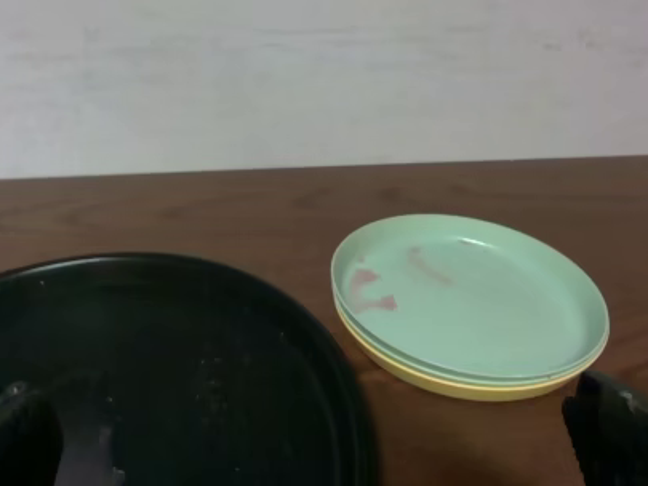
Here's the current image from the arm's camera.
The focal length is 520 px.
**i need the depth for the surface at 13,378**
32.4 centimeters

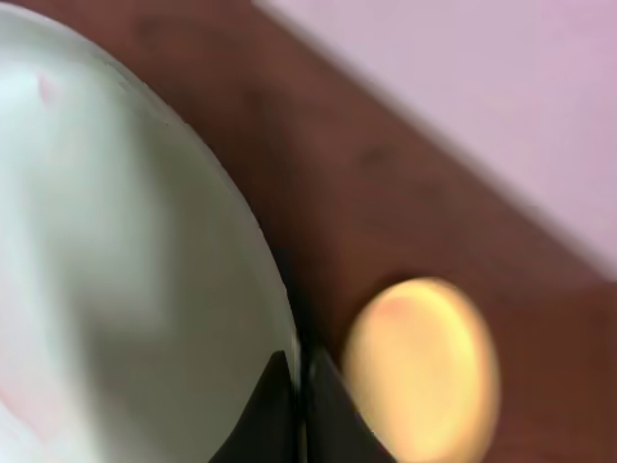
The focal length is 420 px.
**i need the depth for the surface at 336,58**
43.8 centimeters

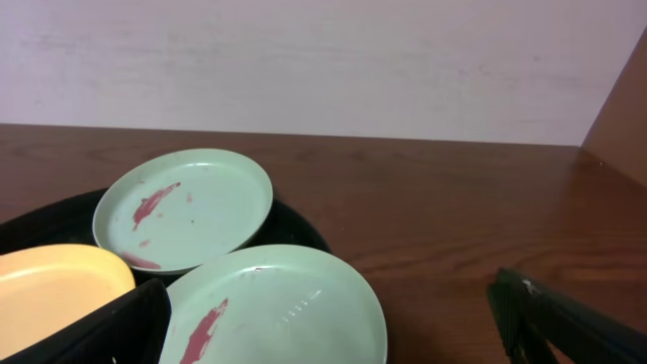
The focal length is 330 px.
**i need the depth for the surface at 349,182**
45.6 centimeters

